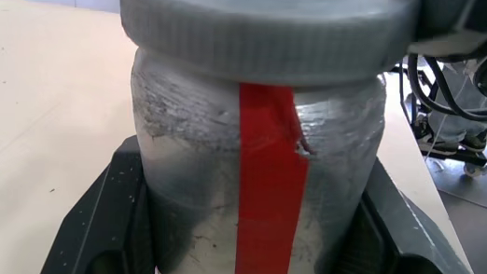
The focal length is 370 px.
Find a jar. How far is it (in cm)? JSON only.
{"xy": [257, 173], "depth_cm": 5.7}
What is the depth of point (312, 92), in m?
0.055
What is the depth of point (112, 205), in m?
0.064
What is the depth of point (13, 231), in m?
0.238
